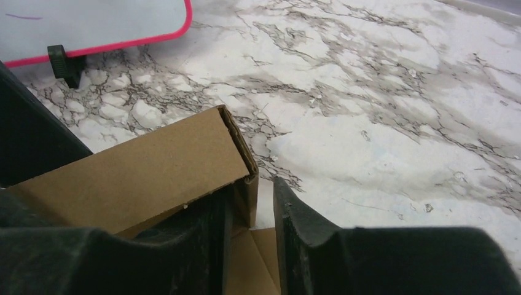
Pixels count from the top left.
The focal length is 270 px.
Q1. Swiping the black clip @ <67, 66> toward the gripper: right or left, from the camera's view?
A1. right

Q2. For the black clip @ <67, 66> to switch to the other side of the gripper, must it move right or left in the camera's view?
A2. right

Q3. Suppose the lens faces north horizontally: is the whiteboard @ <94, 26> more to the east or west of the image centre?
A3. west

